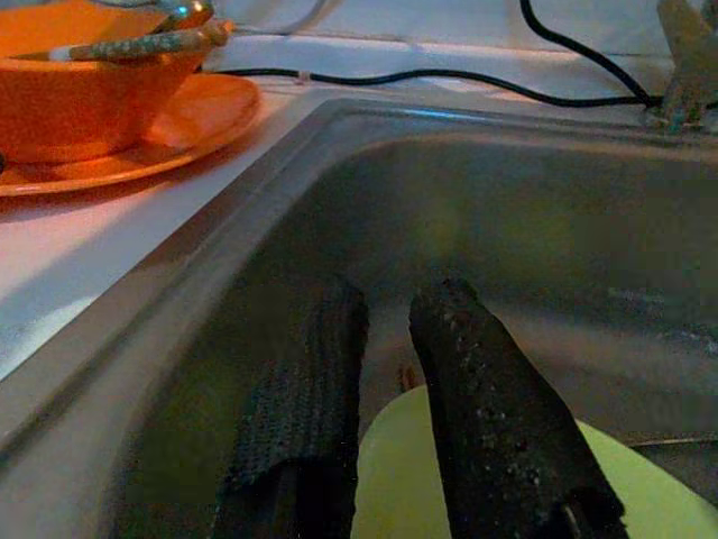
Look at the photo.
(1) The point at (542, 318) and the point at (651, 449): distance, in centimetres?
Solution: 11.9 cm
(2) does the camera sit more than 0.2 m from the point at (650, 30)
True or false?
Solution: true
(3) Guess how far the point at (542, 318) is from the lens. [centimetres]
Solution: 37.9 cm
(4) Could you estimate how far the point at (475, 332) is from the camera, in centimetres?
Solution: 7.5 cm
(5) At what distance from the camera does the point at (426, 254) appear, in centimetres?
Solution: 34.1 cm
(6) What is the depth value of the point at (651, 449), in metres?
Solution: 0.314 m
